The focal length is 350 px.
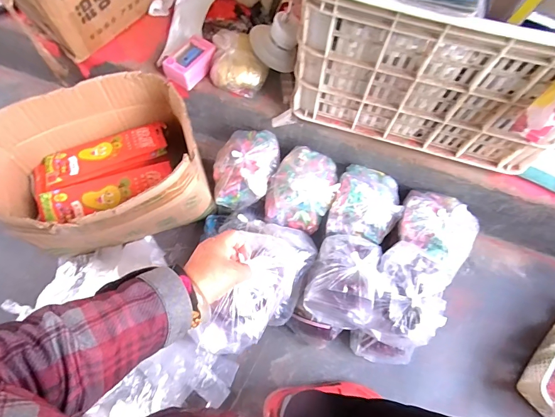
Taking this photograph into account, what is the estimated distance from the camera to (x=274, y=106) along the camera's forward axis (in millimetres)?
777

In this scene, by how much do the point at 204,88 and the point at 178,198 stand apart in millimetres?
279

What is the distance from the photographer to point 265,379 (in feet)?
2.340

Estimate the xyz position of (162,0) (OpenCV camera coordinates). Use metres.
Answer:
(-0.280, -0.507, 0.854)

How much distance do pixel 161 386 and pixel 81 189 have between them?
42.1 centimetres

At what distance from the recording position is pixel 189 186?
659 mm

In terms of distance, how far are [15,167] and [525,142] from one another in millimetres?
942

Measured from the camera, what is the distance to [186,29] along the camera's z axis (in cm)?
81.5

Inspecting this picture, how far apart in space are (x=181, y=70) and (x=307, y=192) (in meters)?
0.368

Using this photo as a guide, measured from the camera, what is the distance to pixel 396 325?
2.011 feet

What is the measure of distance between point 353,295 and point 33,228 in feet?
1.739

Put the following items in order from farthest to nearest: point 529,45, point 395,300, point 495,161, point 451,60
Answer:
1. point 495,161
2. point 395,300
3. point 451,60
4. point 529,45

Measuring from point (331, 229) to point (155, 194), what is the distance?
1.162 ft

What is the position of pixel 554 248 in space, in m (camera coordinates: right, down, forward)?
(0.639, 0.092, 0.805)

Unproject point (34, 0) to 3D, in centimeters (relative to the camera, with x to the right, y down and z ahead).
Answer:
(-45.2, -38.6, 64.9)

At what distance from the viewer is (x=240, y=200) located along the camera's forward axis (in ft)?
2.502

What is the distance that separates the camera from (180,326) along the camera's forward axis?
0.370 m

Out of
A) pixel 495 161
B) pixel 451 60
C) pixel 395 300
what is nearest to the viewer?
pixel 451 60

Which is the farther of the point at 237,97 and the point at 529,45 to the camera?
the point at 237,97

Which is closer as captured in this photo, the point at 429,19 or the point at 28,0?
the point at 429,19

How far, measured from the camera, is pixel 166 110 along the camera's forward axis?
0.782 meters

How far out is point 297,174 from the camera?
0.715 m
